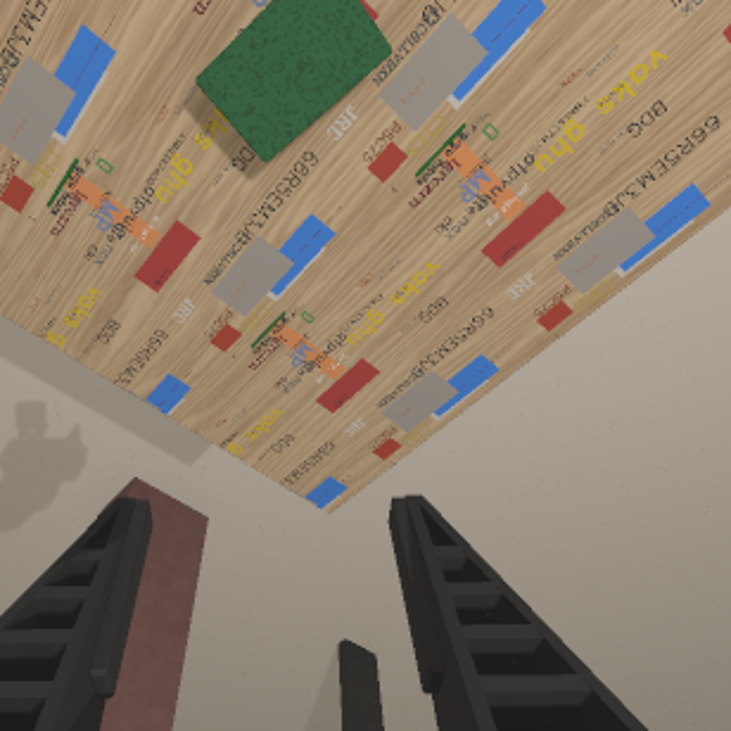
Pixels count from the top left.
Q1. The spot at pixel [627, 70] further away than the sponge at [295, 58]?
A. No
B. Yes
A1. B

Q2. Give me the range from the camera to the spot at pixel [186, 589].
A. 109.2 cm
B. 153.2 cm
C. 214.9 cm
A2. B

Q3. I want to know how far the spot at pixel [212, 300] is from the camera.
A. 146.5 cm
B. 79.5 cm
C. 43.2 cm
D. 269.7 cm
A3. C

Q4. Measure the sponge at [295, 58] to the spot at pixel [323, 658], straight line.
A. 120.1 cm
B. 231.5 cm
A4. B

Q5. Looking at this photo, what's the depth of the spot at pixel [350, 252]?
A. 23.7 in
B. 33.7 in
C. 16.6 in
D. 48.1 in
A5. C

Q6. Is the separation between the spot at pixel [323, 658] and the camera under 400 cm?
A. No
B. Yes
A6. B

